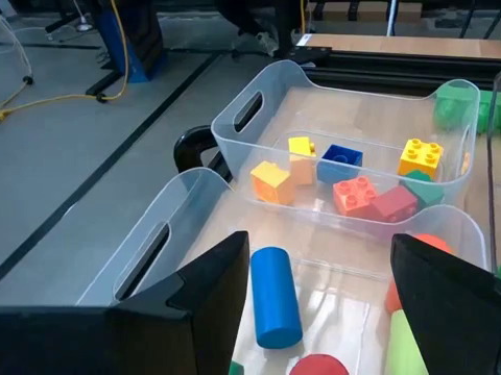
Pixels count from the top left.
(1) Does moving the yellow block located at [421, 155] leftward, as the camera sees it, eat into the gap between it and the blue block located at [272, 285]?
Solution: yes
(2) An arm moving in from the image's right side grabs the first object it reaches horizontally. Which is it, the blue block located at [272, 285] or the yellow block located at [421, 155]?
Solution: the yellow block
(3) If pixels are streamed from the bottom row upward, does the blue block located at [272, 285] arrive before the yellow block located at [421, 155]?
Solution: yes
